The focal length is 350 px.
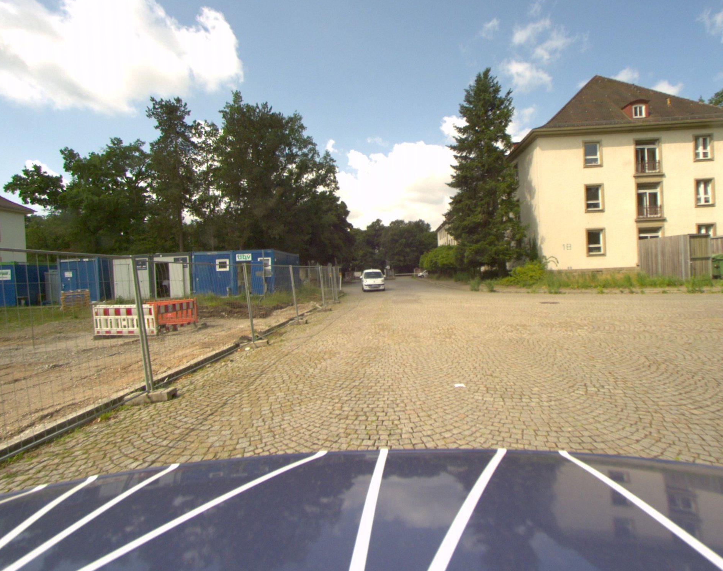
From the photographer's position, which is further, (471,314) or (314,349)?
(471,314)

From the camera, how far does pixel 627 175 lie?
1008 inches

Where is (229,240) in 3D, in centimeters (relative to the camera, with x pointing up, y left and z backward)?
(514, 1467, -4035)

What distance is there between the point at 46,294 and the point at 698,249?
3847cm

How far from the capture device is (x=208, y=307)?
17.2m

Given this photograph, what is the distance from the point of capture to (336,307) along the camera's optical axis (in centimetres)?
1776

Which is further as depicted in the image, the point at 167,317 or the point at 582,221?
the point at 582,221

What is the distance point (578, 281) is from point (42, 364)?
23.5 m

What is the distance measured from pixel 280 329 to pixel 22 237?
42334 mm

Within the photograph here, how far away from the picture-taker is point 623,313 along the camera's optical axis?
1032cm

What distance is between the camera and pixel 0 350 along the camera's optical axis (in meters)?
12.5

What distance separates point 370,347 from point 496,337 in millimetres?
2895

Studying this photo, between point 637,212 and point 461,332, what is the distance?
2654cm

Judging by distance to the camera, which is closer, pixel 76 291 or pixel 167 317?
pixel 167 317

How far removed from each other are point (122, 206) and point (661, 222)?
63470mm

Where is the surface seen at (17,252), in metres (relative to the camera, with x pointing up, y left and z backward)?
(3.37, 34.55, -37.82)

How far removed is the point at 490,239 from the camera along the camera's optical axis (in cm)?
2625

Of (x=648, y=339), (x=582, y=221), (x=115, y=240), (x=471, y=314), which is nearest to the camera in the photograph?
(x=648, y=339)

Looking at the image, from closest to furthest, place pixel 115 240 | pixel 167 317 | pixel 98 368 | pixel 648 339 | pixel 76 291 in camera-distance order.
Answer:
pixel 648 339 < pixel 98 368 < pixel 167 317 < pixel 76 291 < pixel 115 240

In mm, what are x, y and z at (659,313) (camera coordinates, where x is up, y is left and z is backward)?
(-843, -8968, -9874)

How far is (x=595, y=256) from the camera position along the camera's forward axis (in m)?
26.2

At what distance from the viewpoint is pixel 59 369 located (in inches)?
362

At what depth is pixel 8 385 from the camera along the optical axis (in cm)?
810
